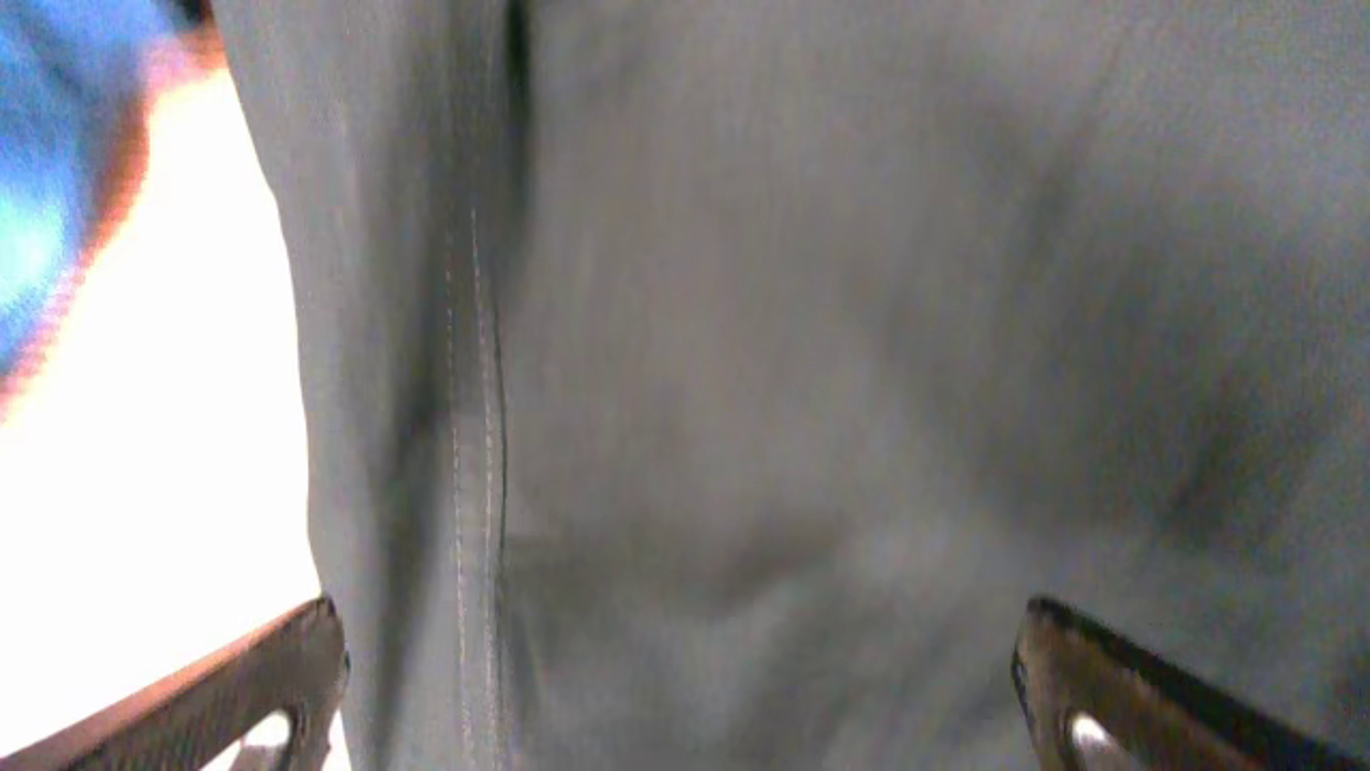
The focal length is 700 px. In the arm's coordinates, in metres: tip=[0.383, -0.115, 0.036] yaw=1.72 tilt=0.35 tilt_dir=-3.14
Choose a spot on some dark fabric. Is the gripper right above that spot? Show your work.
Dark fabric: at (925, 279)
Spot straight below the gripper: (669, 528)
Offset right in the picture ≈ 0.050 m
Offset up in the picture ≈ 0.051 m
Picture right, in the arm's axes = (cos(yaw), sin(yaw)) = (cos(1.72), sin(1.72)) = (-0.149, 0.989)
Picture up, in the arm's axes = (-sin(yaw), cos(yaw)) = (-0.989, -0.149)
Move = offset right × picture right + offset up × picture up = 0.050 × (-0.149, 0.989) + 0.051 × (-0.989, -0.149) = (-0.058, 0.042) m
New position = tip + move = (0.383, -0.115) + (-0.058, 0.042) = (0.325, -0.073) m
Length of the move = √((-0.058)² + 0.042²) = 0.072 m
Lined up (within 0.02 m)? 0.072 ≥ 0.02, so no
